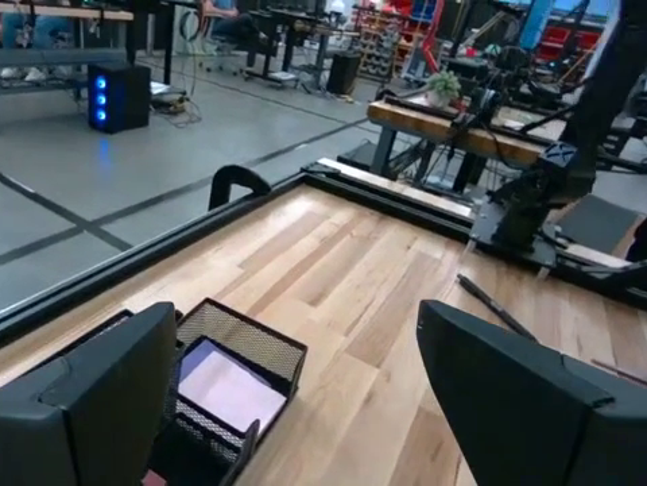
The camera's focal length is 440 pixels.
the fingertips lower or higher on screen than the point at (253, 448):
higher
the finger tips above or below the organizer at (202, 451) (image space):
above
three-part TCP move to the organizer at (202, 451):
55 millimeters to the left; 188 millimeters down; 145 millimeters forward
